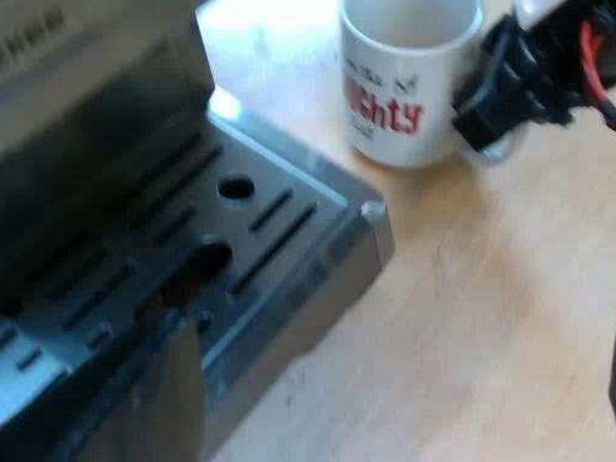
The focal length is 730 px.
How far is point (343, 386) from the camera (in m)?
0.39
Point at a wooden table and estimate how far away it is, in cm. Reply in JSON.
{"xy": [532, 280], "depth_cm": 43.7}
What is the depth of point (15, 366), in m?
0.32
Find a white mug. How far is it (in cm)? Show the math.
Position in the image: (405, 61)
Edges: (340, 63), (472, 67)
Size in pixels = √((472 − 340)² + (67 − 63)²) = 132 px
Physical size ≈ 7.4 cm
Distance from the camera = focal length × physical size ÷ size in pixels = 730 × 7.4 ÷ 132 = 40.9 cm
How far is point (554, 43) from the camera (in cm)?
32.9
